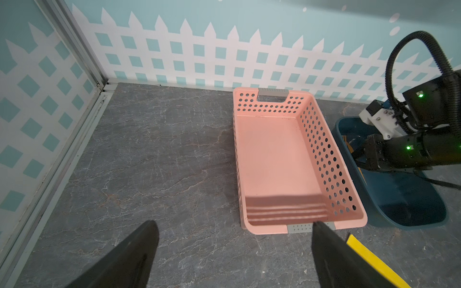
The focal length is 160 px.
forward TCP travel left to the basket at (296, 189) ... 21.3 cm
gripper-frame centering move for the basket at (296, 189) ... Right 14.5 cm, down 16.9 cm
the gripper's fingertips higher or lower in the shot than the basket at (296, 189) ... Lower
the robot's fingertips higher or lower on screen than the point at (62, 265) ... Higher
